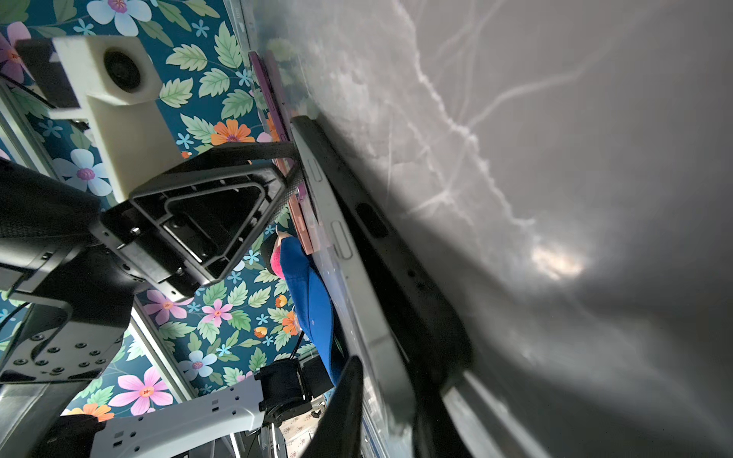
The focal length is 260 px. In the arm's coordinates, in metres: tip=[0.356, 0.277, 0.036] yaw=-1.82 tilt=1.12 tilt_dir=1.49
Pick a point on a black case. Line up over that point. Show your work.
Black case: at (396, 257)
Going straight down, the gripper lands at: (422, 344)
Error right in the picture ~ -0.011 m
Error up in the picture ~ 0.038 m
Picture right, in the arm's axes = (cos(yaw), sin(yaw)) = (cos(-1.82), sin(-1.82)) = (-0.247, -0.969)
Picture up, in the arm's axes = (-sin(yaw), cos(yaw)) = (0.969, -0.247)
Move = error right * picture right + error up * picture up = -0.011 * (-0.247, -0.969) + 0.038 * (0.969, -0.247) = (0.040, 0.001) m
Target = tip + move = (0.356, 0.277) + (0.040, 0.001) = (0.396, 0.278) m
Length of the move = sqrt(0.040**2 + 0.001**2) = 0.040 m
Lined up to begin with (within 0.02 m)? 0.040 >= 0.02, so no
